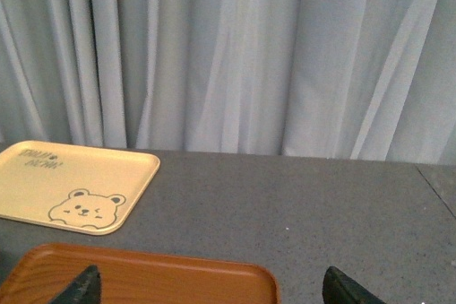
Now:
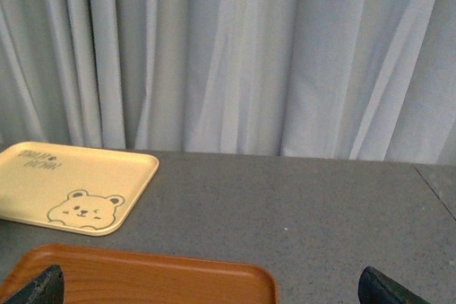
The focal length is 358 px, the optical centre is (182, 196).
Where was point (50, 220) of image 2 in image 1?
[51, 219]
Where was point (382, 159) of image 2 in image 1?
[383, 158]
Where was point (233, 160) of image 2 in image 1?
[234, 159]
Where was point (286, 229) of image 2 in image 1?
[287, 228]
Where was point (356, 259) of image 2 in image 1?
[357, 259]
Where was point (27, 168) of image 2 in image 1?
[28, 167]
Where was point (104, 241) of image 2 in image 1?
[105, 240]
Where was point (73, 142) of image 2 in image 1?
[73, 140]
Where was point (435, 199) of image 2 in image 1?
[437, 199]
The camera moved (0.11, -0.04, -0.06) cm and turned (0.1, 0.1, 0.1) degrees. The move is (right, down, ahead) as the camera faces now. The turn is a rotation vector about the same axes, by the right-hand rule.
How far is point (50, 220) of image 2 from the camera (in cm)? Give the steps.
Match in image 1: (51, 219)
Lens distortion: small
Without the rotation = (51, 219) rotated by (-0.1, -0.1, -0.1) degrees = (50, 220)
Shift in x = 50 - 50 = 0 px, too small to triangulate
Depth: about 52.0 cm
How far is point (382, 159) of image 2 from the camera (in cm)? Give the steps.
Match in image 1: (383, 158)
Lens distortion: small
Without the rotation = (383, 158) rotated by (-0.1, -0.1, -0.1) degrees = (382, 158)
Shift in y = 158 - 159 = -1 px, too small to triangulate
Depth: about 63.9 cm
